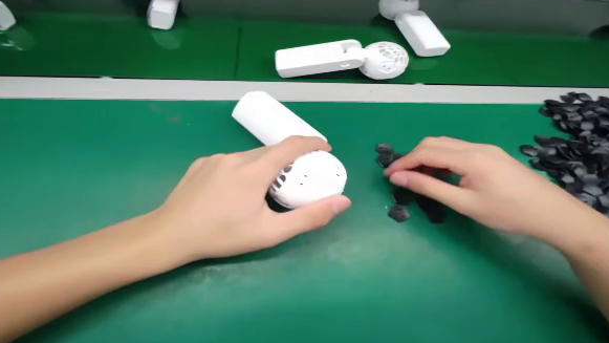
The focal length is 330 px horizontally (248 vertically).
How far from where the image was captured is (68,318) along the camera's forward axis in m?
0.261

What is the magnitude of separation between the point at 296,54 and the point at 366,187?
0.223 m

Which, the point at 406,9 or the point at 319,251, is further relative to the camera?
the point at 406,9

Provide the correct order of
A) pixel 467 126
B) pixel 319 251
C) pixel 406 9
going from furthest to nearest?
1. pixel 406 9
2. pixel 467 126
3. pixel 319 251

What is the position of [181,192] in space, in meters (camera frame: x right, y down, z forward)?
(-0.093, 0.019, 0.261)

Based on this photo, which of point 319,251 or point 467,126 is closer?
point 319,251

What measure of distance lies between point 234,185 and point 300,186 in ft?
0.154

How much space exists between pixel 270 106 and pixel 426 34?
296 millimetres

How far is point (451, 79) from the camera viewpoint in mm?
445

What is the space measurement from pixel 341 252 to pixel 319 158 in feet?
0.377

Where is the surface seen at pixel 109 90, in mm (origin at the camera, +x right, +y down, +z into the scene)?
(-210, -115, 334)

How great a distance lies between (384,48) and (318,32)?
0.591 ft

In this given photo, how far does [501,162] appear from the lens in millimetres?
265

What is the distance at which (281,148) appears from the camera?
0.797ft

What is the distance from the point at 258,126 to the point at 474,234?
0.804 ft

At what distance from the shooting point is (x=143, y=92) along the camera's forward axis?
338mm

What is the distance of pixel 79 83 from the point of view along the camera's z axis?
33.9 centimetres

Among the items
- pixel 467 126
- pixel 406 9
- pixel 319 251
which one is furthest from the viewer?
pixel 406 9

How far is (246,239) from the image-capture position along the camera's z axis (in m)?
0.240

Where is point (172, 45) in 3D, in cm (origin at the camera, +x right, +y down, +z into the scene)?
(-20.1, -25.0, 45.1)

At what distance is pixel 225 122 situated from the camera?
0.346 metres

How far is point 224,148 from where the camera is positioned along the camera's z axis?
0.346 m
